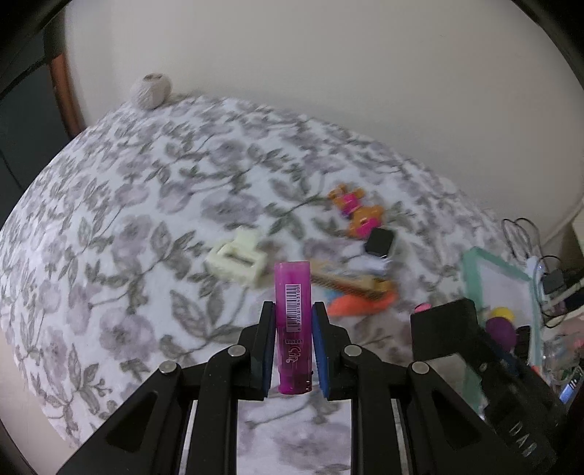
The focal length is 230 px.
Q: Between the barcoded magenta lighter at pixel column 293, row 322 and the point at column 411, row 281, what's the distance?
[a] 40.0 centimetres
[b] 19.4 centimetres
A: [b] 19.4 centimetres
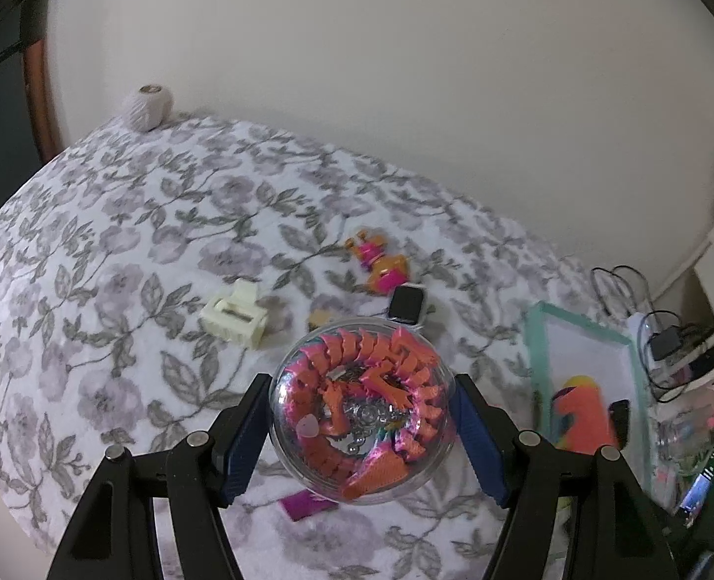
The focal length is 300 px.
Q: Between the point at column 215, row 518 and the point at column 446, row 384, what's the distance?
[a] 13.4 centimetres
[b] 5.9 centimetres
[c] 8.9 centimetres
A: [c] 8.9 centimetres
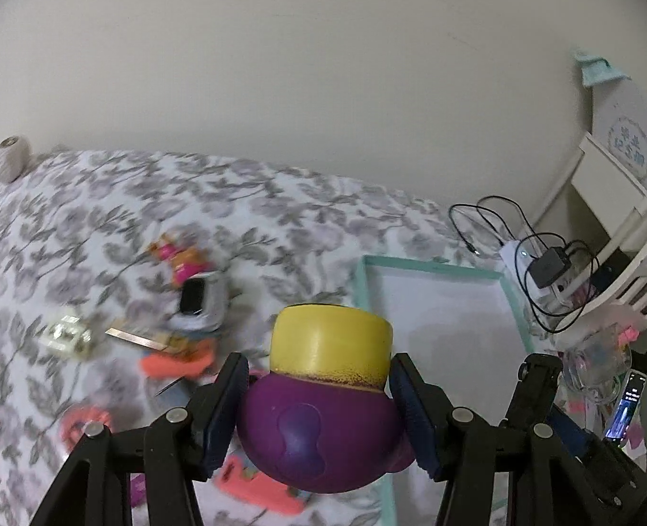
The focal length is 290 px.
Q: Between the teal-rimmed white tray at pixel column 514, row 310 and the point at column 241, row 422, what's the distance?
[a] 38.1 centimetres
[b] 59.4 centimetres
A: [a] 38.1 centimetres
